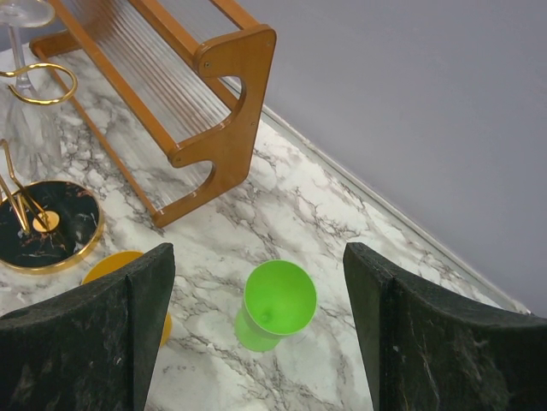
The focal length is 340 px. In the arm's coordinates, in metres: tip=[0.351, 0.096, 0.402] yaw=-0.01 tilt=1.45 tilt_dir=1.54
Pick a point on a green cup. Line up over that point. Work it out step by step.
Green cup: at (278, 300)
Where the gripper would land: (214, 366)
Gap right in the picture ≈ 0.074 m
Gap up in the picture ≈ 0.071 m
Picture right, in the arm's axes = (cos(yaw), sin(yaw)) = (cos(-0.01), sin(-0.01)) = (1.000, -0.010)
Picture up, in the arm's axes = (-sin(yaw), cos(yaw)) = (0.010, 1.000)
Move = gap right × picture right + gap up × picture up = 0.074 × (1.000, -0.010) + 0.071 × (0.010, 1.000) = (0.075, 0.070) m
Goal = tip + move = (0.351, 0.096) + (0.075, 0.070) = (0.426, 0.166) m
Length of the move = √(0.075² + 0.070²) = 0.103 m
Lined up before the move (within 0.02 m)? 0.103 ≥ 0.02, so no
